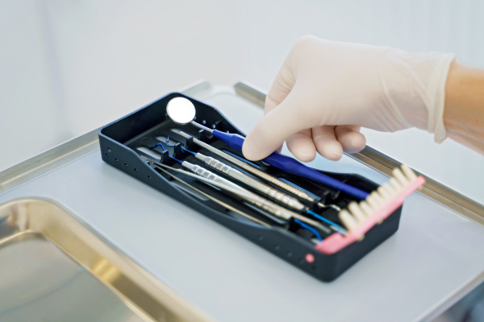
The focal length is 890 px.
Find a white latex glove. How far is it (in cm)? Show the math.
Pixel: (348, 97)
Endpoints: (249, 133), (446, 75)
Span in pixels = sqrt((446 - 249)**2 + (133 - 75)**2) = 205 px
Physical span ~ 13.9 cm
Distance = focal length * physical span / span in pixels = 890 * 13.9 / 205 = 60.3 cm
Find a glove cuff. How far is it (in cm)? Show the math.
Pixel: (439, 97)
Endpoints: (435, 141), (443, 54)
Span in pixels = sqrt((443 - 435)**2 + (141 - 54)**2) = 87 px
Physical span ~ 5.7 cm
Distance = focal length * physical span / span in pixels = 890 * 5.7 / 87 = 58.3 cm
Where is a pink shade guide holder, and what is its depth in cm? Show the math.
Pixel: (369, 222)
Endpoints: (323, 253), (424, 181)
Span in pixels = sqrt((424 - 323)**2 + (253 - 181)**2) = 124 px
Physical span ~ 7.3 cm
Distance = focal length * physical span / span in pixels = 890 * 7.3 / 124 = 52.4 cm
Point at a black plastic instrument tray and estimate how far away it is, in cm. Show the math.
Pixel: (273, 237)
Endpoints: (108, 124), (367, 252)
Span in pixels = sqrt((367 - 108)**2 + (252 - 124)**2) = 289 px
Physical span ~ 19.5 cm
Distance = focal length * physical span / span in pixels = 890 * 19.5 / 289 = 60.1 cm
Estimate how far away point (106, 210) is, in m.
0.605
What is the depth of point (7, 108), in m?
0.666
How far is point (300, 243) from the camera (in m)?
0.537
